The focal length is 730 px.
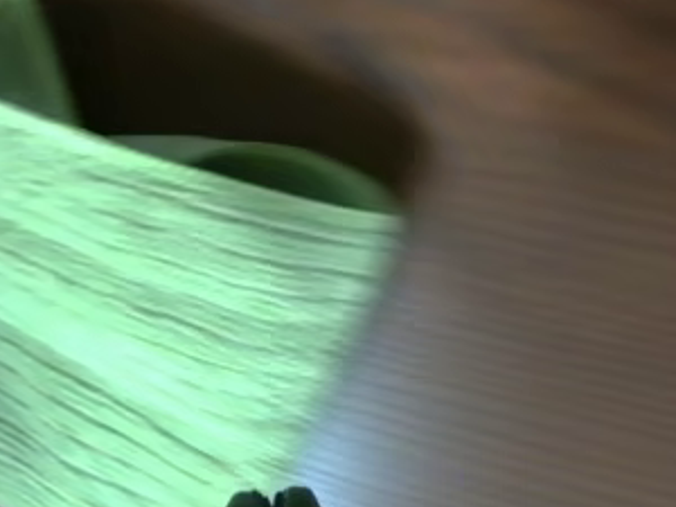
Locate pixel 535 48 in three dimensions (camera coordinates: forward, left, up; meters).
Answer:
(0.195, -0.050, 0.053)

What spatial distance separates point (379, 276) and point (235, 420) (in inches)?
2.31

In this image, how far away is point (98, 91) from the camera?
0.21 m

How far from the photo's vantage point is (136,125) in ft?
0.69

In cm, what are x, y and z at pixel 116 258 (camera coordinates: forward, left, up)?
(16.4, 5.1, -0.1)

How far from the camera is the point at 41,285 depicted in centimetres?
17.2

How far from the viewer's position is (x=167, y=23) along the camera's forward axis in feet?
0.67

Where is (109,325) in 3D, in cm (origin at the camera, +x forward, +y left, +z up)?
(17.3, 5.6, -1.8)

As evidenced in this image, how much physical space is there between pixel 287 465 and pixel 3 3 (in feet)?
0.46

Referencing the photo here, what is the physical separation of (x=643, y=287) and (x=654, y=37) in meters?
0.06

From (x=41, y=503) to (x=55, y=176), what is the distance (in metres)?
0.10

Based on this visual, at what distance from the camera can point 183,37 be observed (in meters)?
0.20

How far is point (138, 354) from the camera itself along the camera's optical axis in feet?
0.58

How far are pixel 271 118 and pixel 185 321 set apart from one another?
6.7 cm

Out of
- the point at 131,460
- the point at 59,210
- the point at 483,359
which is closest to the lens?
the point at 59,210

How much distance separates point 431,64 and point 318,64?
30mm

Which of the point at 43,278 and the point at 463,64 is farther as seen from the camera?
the point at 463,64

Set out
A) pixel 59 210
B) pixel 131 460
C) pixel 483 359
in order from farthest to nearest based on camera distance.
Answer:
pixel 483 359, pixel 131 460, pixel 59 210

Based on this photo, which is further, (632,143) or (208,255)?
(632,143)

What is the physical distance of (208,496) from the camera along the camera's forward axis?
19.0cm

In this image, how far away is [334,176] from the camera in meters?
0.20

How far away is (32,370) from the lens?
0.19m

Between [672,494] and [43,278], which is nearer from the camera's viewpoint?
[43,278]
